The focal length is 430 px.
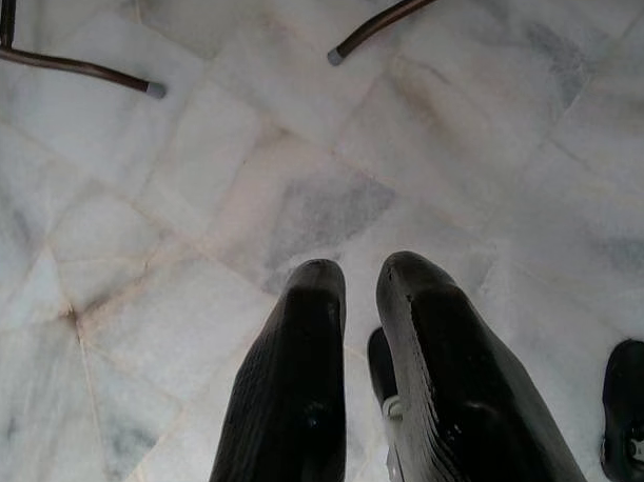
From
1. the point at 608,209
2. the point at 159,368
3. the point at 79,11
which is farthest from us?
the point at 79,11

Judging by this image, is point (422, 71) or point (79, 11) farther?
point (79, 11)

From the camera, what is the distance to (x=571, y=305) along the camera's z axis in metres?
0.63

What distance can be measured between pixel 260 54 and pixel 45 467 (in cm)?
81.9

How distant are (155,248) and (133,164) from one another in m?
0.17

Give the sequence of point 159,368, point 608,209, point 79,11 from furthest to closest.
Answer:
point 79,11 > point 159,368 > point 608,209

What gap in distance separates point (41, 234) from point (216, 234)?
0.35 meters

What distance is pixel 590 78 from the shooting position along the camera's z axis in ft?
2.20

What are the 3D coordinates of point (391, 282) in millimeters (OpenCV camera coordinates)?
(14, 8, 86)

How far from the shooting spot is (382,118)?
718 mm

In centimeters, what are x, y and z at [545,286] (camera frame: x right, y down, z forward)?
(33.9, 7.0, 64.0)

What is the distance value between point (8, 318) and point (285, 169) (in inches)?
22.84

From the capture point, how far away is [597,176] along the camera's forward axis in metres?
0.65

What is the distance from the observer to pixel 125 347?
0.74 meters

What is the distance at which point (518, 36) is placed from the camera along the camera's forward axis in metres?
0.70

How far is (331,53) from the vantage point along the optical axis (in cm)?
73.0

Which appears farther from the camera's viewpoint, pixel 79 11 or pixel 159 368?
pixel 79 11

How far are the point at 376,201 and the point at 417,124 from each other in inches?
5.74

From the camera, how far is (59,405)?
2.474 ft

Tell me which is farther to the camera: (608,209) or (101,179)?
(101,179)

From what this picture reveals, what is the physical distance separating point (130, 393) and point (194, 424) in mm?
128

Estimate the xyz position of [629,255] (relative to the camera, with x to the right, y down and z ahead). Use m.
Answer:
(0.460, 0.021, 0.625)

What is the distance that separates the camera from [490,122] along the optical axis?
2.252 feet
